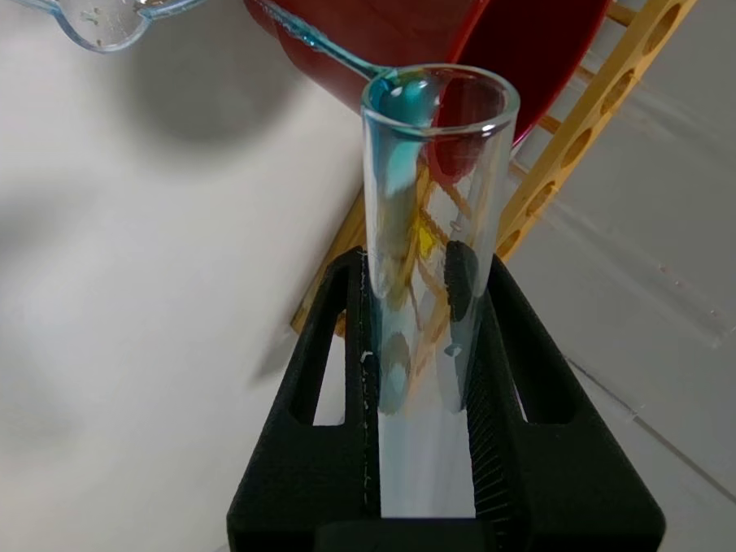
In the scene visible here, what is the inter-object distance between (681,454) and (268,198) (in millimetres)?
400

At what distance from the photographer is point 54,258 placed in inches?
7.27

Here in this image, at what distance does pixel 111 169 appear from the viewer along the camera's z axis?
0.180 m

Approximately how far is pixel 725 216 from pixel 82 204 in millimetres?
424

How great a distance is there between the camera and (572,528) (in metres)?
0.097

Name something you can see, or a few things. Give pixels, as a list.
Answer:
- tilted test tube (427,254)

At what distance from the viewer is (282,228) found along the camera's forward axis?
279 millimetres

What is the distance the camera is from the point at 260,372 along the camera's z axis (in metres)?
0.379

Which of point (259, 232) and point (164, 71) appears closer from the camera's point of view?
point (164, 71)

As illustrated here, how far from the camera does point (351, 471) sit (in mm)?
112

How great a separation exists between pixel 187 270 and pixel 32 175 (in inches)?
3.55

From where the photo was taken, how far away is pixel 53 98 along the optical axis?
0.493ft

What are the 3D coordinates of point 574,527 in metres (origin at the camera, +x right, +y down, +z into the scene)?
(0.039, 0.047, 0.097)

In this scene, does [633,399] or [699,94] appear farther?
[633,399]

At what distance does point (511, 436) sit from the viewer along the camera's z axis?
11.6 cm

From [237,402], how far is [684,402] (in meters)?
0.354

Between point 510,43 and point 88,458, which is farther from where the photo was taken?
point 88,458

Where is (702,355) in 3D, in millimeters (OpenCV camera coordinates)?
(265, 63, 415)
